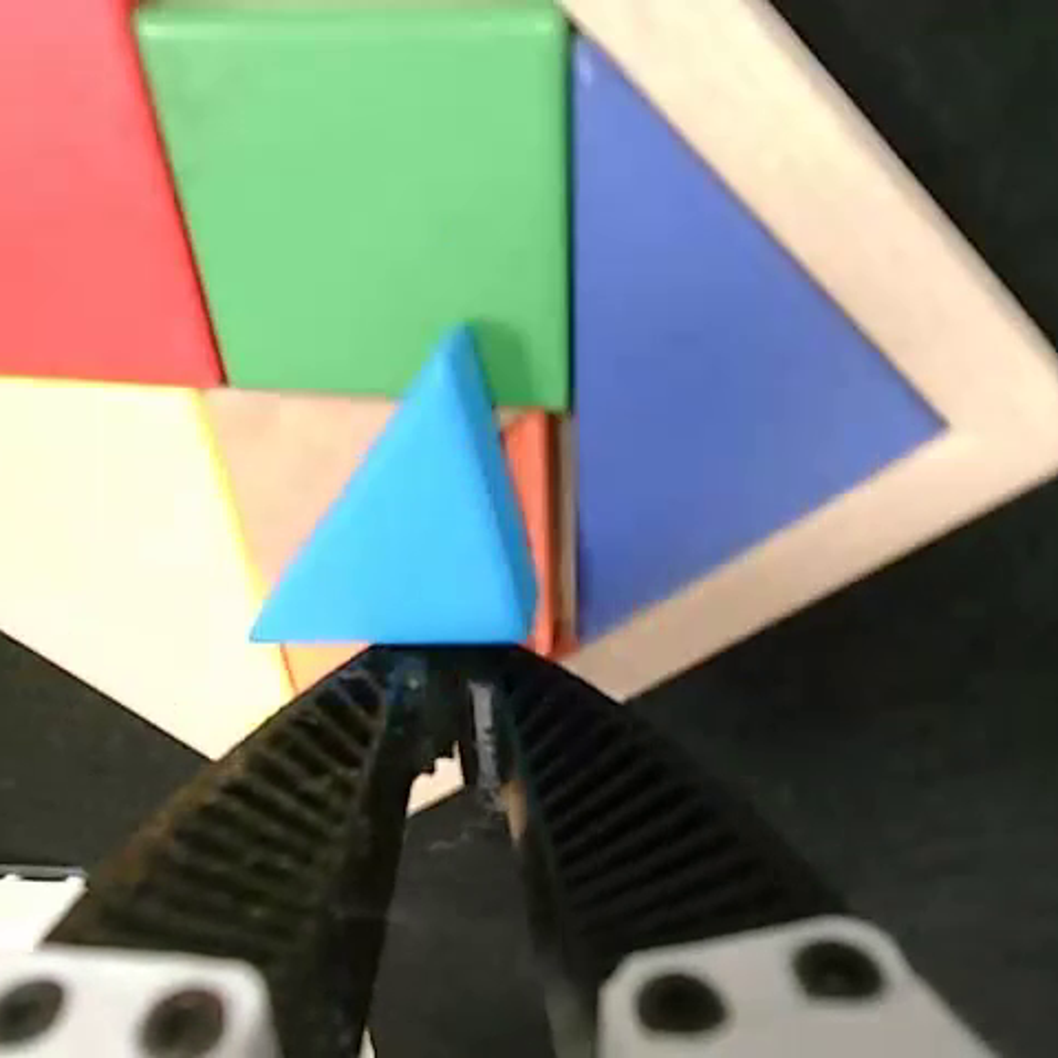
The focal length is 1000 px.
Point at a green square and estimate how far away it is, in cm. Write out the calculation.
Pixel: (366, 153)
Endpoints: (184, 204), (565, 204)
Size in the image = 565 - 184 = 381 px
Physical size ≈ 3.6 cm
Depth = focal length × physical size / size in the image = 1000 × 3.6 / 381 = 9.4 cm
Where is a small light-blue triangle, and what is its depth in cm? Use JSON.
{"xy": [422, 556], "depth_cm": 10.9}
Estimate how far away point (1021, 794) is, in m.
0.14
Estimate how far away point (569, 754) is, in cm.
10.5
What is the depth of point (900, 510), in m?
0.10
